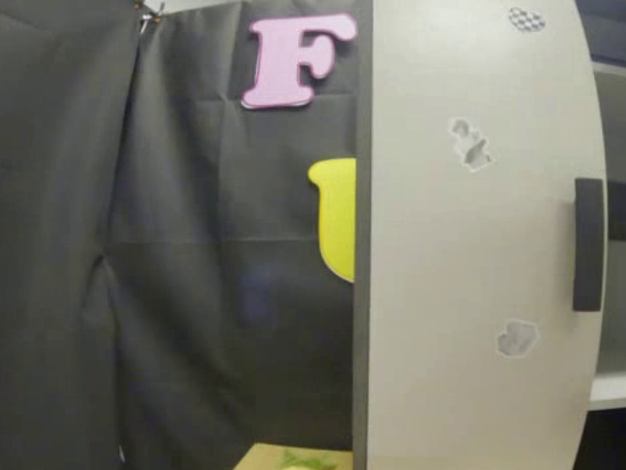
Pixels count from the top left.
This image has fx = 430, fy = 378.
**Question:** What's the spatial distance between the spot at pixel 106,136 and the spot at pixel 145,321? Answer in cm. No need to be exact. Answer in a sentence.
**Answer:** My estimate is 57 cm.

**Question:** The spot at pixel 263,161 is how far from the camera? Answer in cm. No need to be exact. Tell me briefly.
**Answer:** About 107 cm.

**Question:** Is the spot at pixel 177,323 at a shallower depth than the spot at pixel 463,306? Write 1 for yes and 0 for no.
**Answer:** 0

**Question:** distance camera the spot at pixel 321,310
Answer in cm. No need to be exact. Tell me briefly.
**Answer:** Roughly 103 cm.

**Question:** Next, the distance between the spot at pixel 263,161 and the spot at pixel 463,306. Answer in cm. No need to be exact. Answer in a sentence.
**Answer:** That's roughly 77 cm.

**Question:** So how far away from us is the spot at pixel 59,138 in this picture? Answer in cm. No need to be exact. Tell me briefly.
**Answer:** Close to 85 cm.

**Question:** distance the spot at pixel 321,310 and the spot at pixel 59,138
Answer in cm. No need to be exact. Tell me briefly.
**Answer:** 80 cm or so.

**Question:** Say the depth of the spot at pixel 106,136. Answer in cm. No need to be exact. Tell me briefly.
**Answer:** About 101 cm from the camera.

